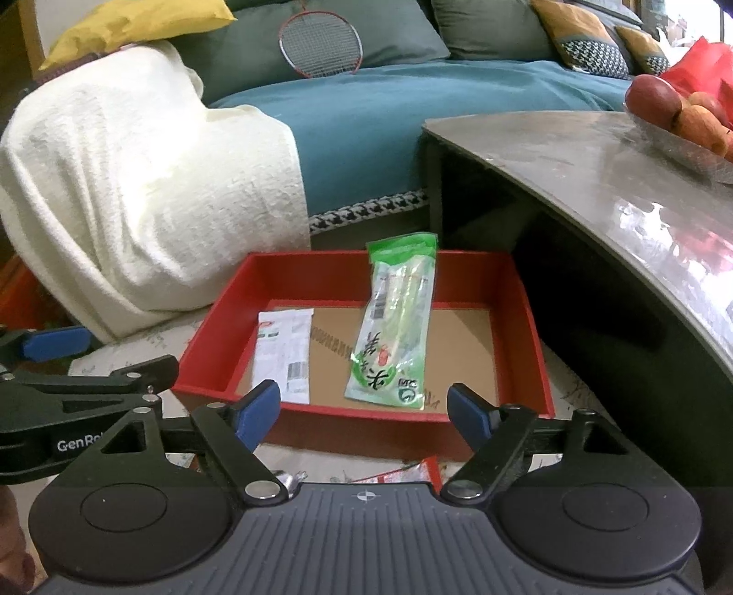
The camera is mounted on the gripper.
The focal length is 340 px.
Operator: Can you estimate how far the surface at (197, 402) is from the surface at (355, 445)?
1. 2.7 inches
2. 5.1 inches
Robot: 2
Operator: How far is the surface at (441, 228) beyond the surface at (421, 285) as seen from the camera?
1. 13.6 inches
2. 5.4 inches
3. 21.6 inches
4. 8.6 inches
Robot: 2
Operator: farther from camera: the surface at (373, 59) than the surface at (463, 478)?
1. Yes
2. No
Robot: 1
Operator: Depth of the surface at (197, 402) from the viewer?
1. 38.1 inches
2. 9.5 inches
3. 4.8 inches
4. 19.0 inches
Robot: 2
